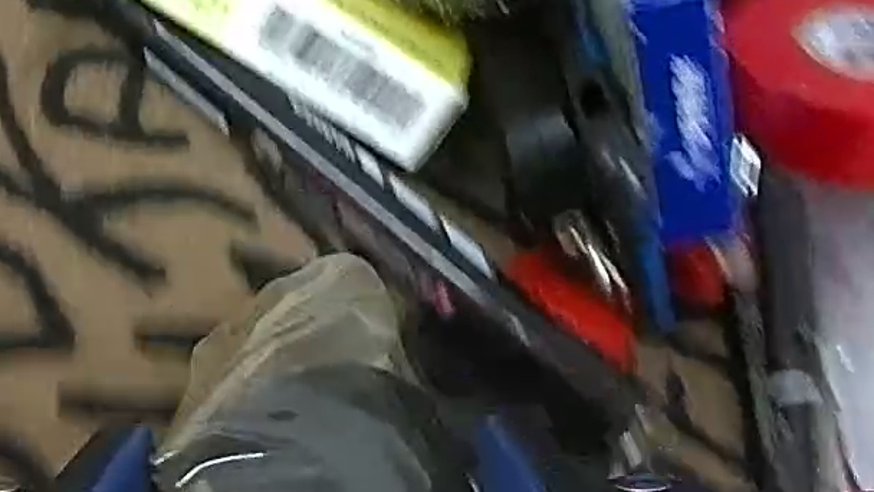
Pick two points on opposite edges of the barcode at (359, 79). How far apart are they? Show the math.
Physical size: about 3.8 cm
Edge pixels: (264, 21), (419, 117)
Size in the image = sqrt((419 - 264)^2 + (117 - 21)^2) = 182 px
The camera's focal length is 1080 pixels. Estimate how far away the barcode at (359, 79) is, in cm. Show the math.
Distance = focal length * physical size / size in the image = 1080 * 3.8 / 182 = 22.5 cm
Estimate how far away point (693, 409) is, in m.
0.228
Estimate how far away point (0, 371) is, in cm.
17.7
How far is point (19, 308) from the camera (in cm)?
18.7
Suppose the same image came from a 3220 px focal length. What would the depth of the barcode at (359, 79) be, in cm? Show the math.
Distance = focal length * physical size / size in the image = 3220 * 3.8 / 182 = 67.2 cm
